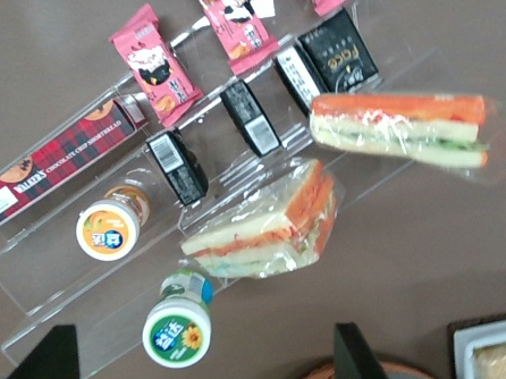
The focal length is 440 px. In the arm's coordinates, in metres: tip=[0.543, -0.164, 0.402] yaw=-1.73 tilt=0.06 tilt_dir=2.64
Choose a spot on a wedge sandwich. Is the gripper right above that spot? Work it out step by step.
Wedge sandwich: pixel (261, 221)
Going straight down, the gripper lands at: (237, 162)
Error right in the image ≈ 0.023 m
Error up in the image ≈ -0.011 m
Image right, in the arm's axes = (cos(yaw), sin(yaw)) = (cos(-1.73), sin(-1.73)) = (-0.159, -0.987)
Image up, in the arm's axes = (-sin(yaw), cos(yaw)) = (0.987, -0.159)
Move = error right * image right + error up * image up = 0.023 * (-0.159, -0.987) + (-0.011) * (0.987, -0.159) = (-0.015, -0.021) m
New position = tip + move = (0.543, -0.164) + (-0.015, -0.021) = (0.528, -0.185) m
Distance to move = sqrt((-0.015)^2 + (-0.021)^2) = 0.026 m
Lined up (within 0.02 m)? 0.026 >= 0.02, so no
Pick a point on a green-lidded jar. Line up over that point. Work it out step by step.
Green-lidded jar: pixel (177, 327)
Going straight down, the gripper lands at: (237, 162)
Error right in the image ≈ -0.044 m
Error up in the image ≈ -0.101 m
Image right, in the arm's axes = (cos(yaw), sin(yaw)) = (cos(-1.73), sin(-1.73)) = (-0.159, -0.987)
Image up, in the arm's axes = (-sin(yaw), cos(yaw)) = (0.987, -0.159)
Move = error right * image right + error up * image up = -0.044 * (-0.159, -0.987) + (-0.101) * (0.987, -0.159) = (-0.093, 0.059) m
New position = tip + move = (0.543, -0.164) + (-0.093, 0.059) = (0.450, -0.105) m
Distance to move = sqrt((-0.093)^2 + 0.059^2) = 0.110 m
Lined up before moving (within 0.02 m)? 0.110 >= 0.02, so no
